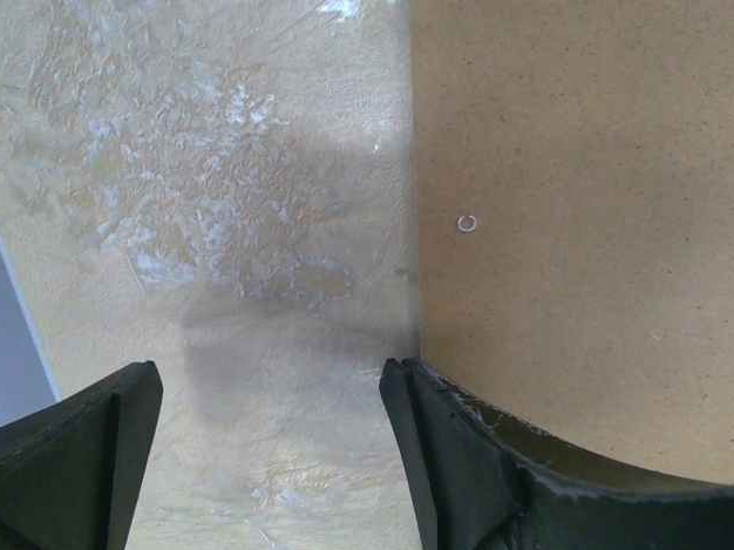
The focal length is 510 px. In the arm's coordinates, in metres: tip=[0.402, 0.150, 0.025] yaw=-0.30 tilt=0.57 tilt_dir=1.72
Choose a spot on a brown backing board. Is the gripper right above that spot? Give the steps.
Brown backing board: pixel (605, 106)
Spot straight below the gripper: (290, 352)
Offset right in the picture: about 0.077 m
Offset up in the picture: about 0.074 m
Picture right, in the arm's axes = (cos(yaw), sin(yaw)) = (cos(-0.30), sin(-0.30)) = (0.955, -0.296)
Picture up, in the arm's axes = (-sin(yaw), cos(yaw)) = (0.296, 0.955)
Move = offset right * picture right + offset up * picture up = 0.077 * (0.955, -0.296) + 0.074 * (0.296, 0.955) = (0.095, 0.048) m
Goal = tip + move = (0.402, 0.150) + (0.095, 0.048) = (0.497, 0.198) m
Length of the move = sqrt(0.095^2 + 0.048^2) = 0.106 m
Lined up (within 0.02 m)? 0.106 >= 0.02, so no
